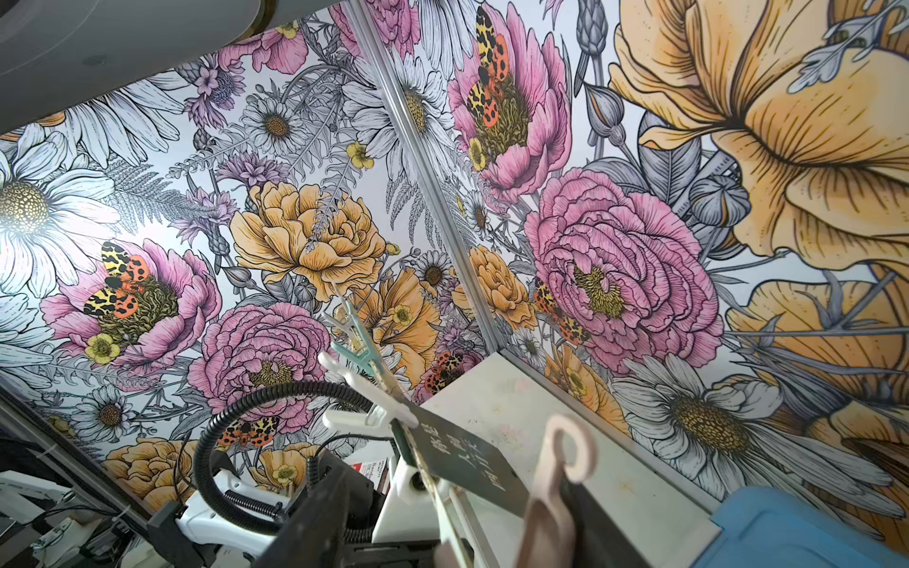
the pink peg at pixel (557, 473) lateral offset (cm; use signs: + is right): +2.2
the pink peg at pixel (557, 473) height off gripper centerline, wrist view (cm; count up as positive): +2.9
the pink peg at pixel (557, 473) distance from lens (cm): 6.5
